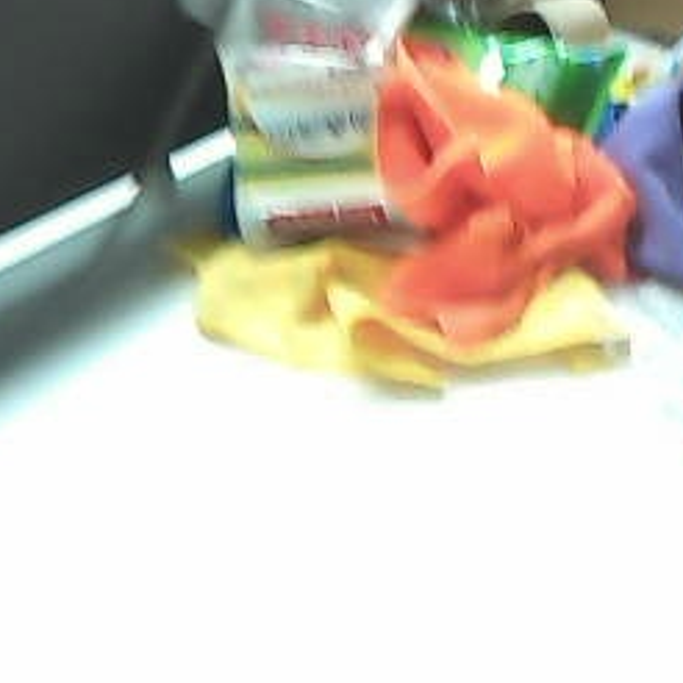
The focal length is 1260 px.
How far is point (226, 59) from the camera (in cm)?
76.8
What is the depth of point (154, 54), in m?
0.807
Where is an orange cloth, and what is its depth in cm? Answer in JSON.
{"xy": [517, 201], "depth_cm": 74.0}
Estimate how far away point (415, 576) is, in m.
0.578
